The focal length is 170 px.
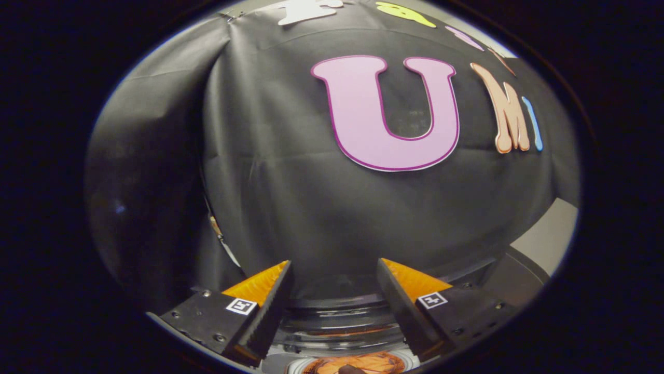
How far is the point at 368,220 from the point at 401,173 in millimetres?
135

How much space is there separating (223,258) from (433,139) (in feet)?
1.70

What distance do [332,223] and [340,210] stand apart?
0.04 m

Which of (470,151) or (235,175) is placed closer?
(235,175)

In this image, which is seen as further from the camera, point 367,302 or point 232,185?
point 232,185

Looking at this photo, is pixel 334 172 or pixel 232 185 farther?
pixel 334 172

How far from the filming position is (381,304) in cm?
11.0

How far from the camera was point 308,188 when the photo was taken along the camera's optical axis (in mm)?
350

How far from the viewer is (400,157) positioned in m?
0.32

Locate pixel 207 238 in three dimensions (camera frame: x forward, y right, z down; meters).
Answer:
(0.247, -0.249, 0.098)

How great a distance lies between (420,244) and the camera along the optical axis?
36.4 cm

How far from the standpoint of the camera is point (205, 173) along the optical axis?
236 millimetres

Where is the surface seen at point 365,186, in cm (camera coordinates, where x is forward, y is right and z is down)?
(34.7, 6.0, -1.8)

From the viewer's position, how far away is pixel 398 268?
4.74 inches

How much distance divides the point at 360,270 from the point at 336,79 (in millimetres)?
492

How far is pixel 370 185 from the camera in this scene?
34.7 cm

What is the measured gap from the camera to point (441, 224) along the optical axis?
13.91 inches

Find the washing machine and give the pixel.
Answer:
[342, 317]
